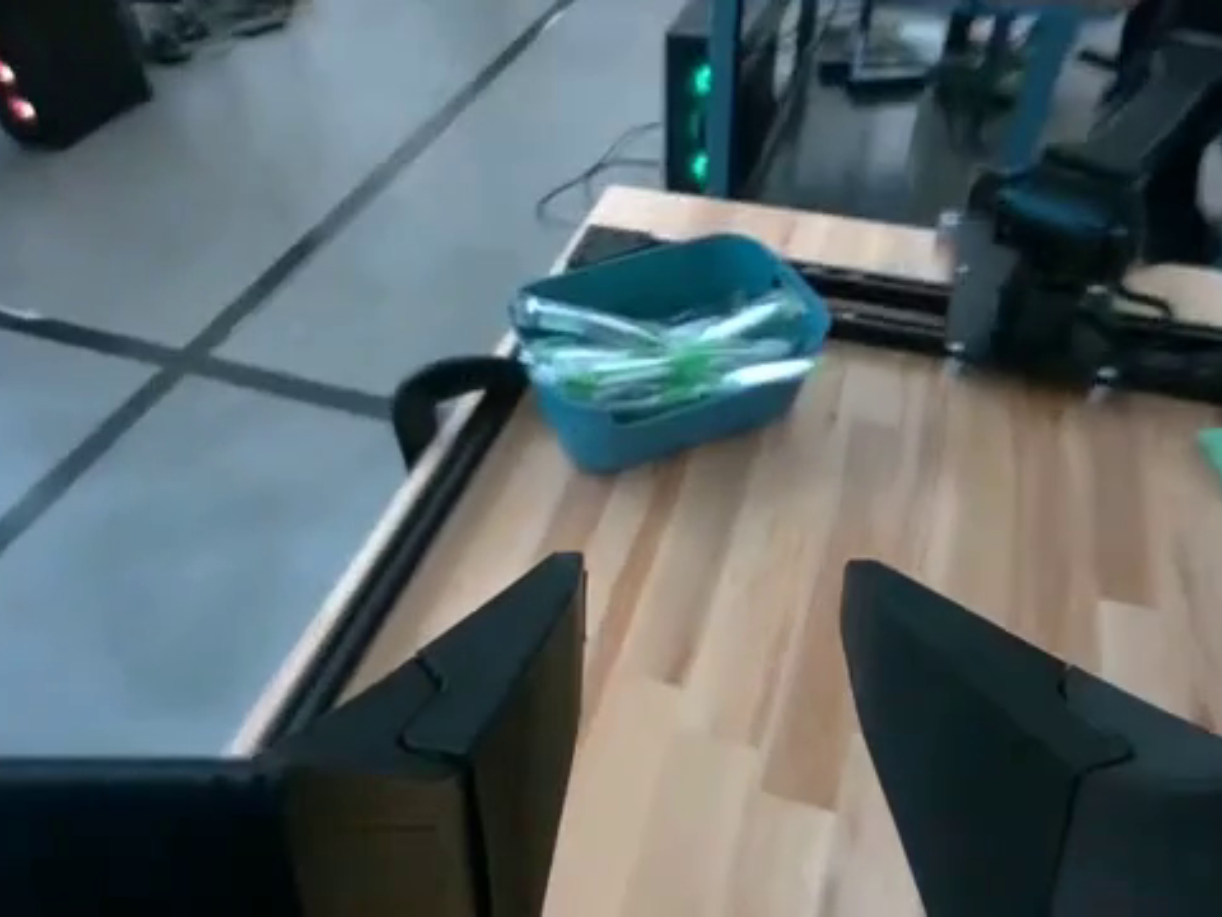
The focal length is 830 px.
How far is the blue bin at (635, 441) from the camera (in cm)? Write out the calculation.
Physical span ~ 21.3 cm
Edge pixels: (534, 390), (820, 298)
Apparent span = sqrt((820 - 534)**2 + (390 - 298)**2) = 300 px
Depth = focal length * physical span / apparent span = 830 * 21.3 / 300 = 58.9 cm
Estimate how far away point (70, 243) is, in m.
2.498
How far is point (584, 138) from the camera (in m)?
2.873
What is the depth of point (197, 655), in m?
1.496
